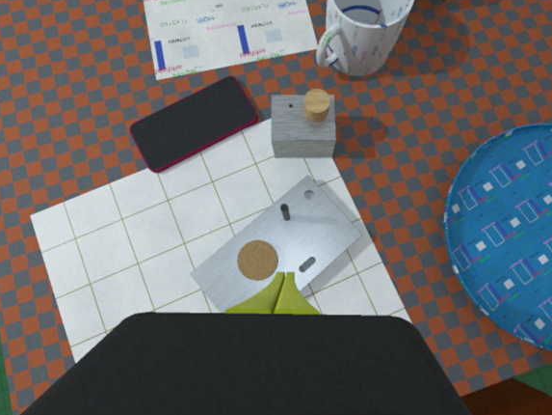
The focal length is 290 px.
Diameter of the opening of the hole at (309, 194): 0.011 m
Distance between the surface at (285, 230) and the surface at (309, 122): 0.119 m
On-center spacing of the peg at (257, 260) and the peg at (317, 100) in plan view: 0.170 m
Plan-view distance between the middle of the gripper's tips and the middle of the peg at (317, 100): 0.180 m
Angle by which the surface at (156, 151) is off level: 0 deg
